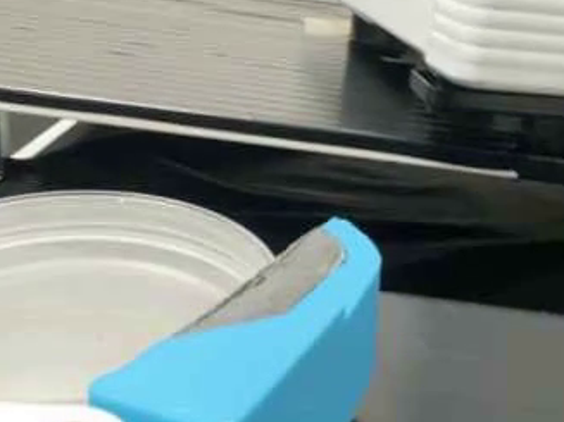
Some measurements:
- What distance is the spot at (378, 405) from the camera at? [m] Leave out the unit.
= 0.179
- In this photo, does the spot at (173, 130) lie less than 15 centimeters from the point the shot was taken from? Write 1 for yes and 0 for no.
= 0
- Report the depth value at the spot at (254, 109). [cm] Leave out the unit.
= 39.0
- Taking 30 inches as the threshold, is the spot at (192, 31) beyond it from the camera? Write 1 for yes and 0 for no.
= 0
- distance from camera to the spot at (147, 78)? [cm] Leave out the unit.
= 42.8
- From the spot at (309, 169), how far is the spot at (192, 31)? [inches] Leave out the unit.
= 10.1
